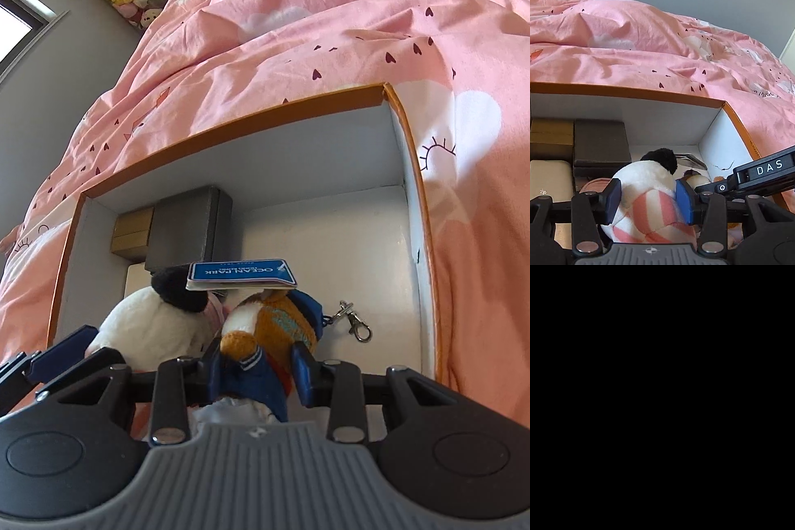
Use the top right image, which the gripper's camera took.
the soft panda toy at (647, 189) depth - 142 mm
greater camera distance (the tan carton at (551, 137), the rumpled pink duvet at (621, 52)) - The rumpled pink duvet
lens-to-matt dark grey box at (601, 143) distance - 265 mm
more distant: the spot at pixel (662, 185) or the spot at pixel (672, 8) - The spot at pixel (672, 8)
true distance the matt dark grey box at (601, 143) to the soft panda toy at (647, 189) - 142 mm
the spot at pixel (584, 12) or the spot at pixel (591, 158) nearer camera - The spot at pixel (591, 158)
